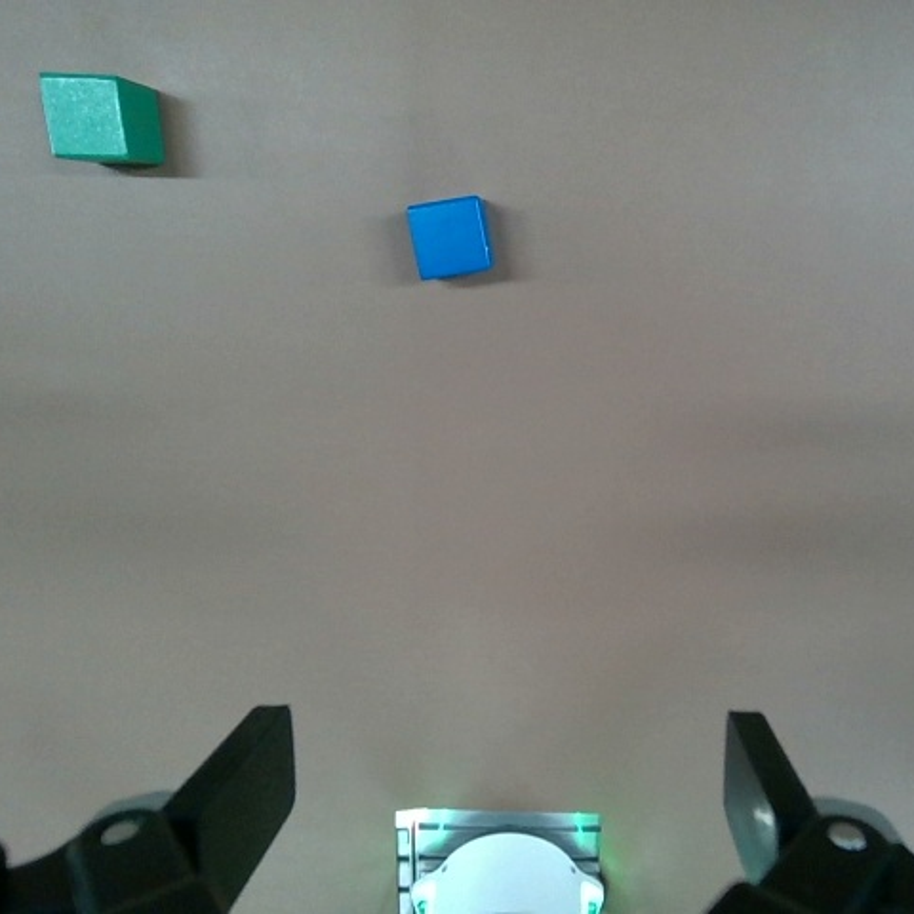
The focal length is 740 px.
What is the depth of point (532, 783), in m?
0.70
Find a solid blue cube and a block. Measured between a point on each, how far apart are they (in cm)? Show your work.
Solid blue cube: pixel (450, 233), depth ≈ 49.6 cm
Block: pixel (101, 119), depth ≈ 46.4 cm
Difference in the image plane ≈ 22.6 cm
Depth difference = 49.6 − 46.4 = 3.2 cm
Total distance = √(difference in the image plane² + depth difference²) = √(22.6² + 3.2²) = 22.8 cm
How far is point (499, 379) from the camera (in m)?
0.58
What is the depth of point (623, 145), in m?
0.53
